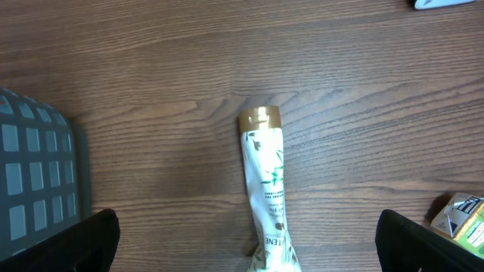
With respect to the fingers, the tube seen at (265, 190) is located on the right.
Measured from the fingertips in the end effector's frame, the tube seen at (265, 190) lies 24 mm to the right, 93 mm down and 139 mm forward.
